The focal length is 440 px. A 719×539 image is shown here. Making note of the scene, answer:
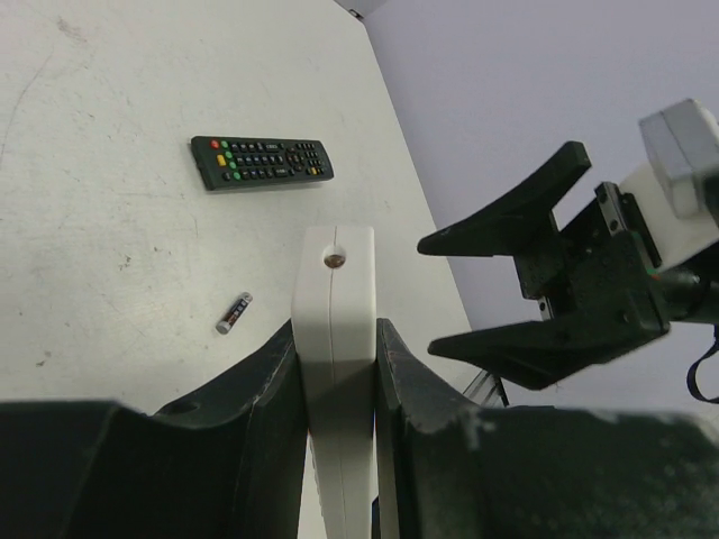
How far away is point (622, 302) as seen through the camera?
0.707 ft

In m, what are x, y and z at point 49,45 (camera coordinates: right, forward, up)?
(-0.206, 0.293, 0.154)

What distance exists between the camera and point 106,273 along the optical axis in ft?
0.914

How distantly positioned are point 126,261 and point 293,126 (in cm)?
29.5

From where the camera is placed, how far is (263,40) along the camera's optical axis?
525 mm

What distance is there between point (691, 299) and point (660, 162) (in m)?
0.119

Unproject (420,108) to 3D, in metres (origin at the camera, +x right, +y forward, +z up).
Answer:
(0.121, 0.841, 0.317)

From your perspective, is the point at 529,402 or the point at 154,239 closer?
the point at 154,239

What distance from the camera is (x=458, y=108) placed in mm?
808

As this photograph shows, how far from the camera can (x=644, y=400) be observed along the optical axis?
729 millimetres

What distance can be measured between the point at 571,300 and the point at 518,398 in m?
0.597

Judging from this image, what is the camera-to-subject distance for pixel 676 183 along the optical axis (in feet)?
0.632

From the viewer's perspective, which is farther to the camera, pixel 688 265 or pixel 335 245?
pixel 688 265

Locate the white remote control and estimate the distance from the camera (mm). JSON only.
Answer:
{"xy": [334, 282], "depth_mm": 98}

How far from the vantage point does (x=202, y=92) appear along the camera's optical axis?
40.7 centimetres

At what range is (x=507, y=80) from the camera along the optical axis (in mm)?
763

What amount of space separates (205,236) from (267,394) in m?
0.303

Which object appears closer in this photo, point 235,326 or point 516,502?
point 516,502
